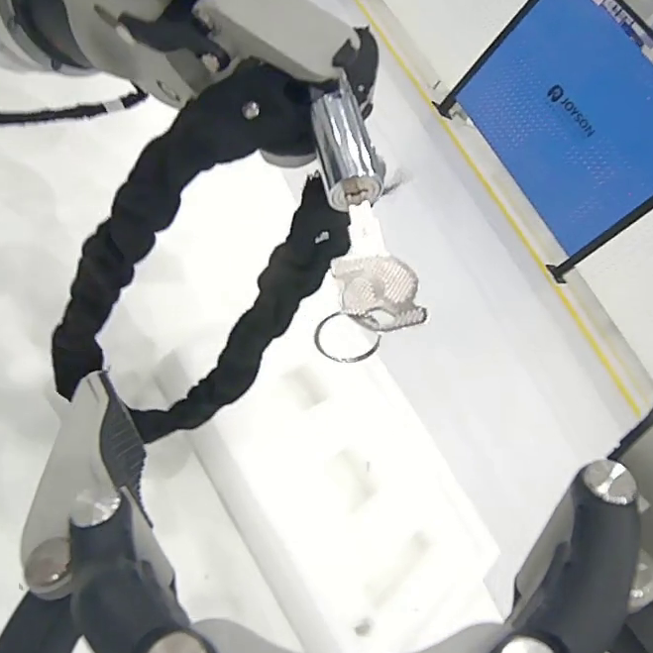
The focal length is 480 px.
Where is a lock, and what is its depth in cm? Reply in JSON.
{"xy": [347, 142], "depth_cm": 15.5}
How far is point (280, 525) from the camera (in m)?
0.348
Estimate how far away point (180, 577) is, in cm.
32.0
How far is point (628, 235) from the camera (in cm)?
285.6
